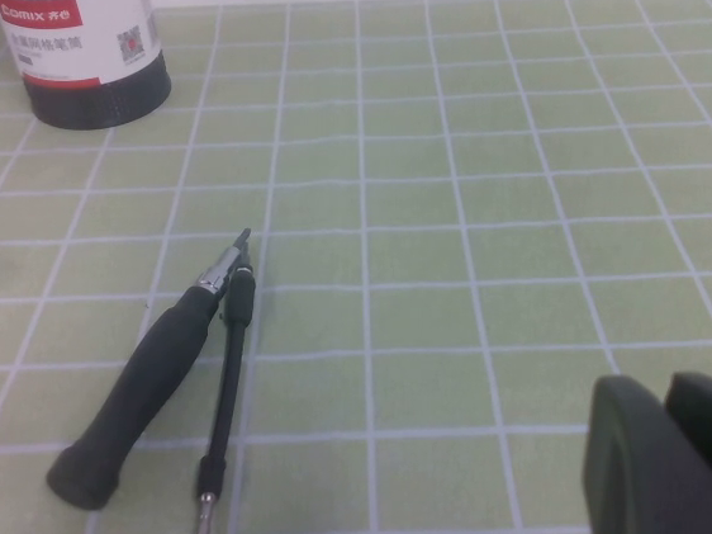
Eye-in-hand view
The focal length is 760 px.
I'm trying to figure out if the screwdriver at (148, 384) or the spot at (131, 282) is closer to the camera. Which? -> The screwdriver at (148, 384).
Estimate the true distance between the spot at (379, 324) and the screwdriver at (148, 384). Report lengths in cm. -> 10.0cm.
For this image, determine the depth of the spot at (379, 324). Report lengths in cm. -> 33.0cm.
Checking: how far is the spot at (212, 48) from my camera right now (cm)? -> 52.7cm.
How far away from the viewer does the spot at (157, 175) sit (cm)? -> 41.9cm.
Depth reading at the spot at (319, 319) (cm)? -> 33.3cm.
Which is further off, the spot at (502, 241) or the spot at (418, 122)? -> The spot at (418, 122).
